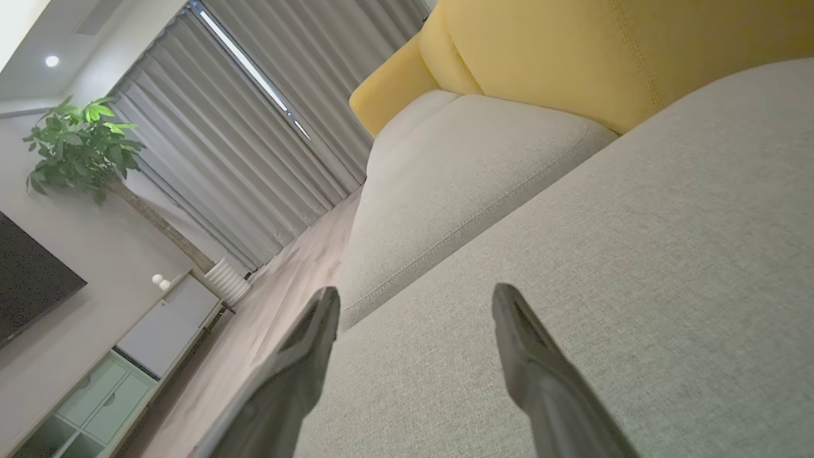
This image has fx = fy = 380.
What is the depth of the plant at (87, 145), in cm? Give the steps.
Actual size ≈ 75.5 cm
Opposite edges: (35, 190), (117, 121)
Size in the image = √((117 − 35)² + (190 − 121)²) = 107 px
Depth = focal length × actual size / size in the image = 380 × 75.5 / 107 = 268.1 cm
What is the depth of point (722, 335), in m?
0.189
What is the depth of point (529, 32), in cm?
67.6
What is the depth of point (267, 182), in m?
3.667
